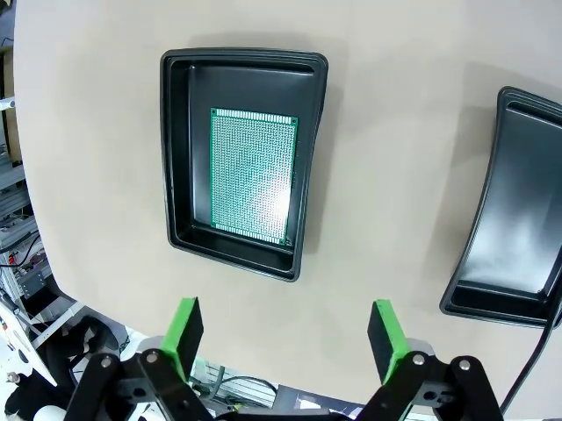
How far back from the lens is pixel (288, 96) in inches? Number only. 9.3
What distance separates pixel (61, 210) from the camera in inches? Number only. 15.8
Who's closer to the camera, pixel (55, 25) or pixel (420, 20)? pixel (420, 20)
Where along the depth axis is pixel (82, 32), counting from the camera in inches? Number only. 10.5
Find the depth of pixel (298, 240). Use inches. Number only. 10.1
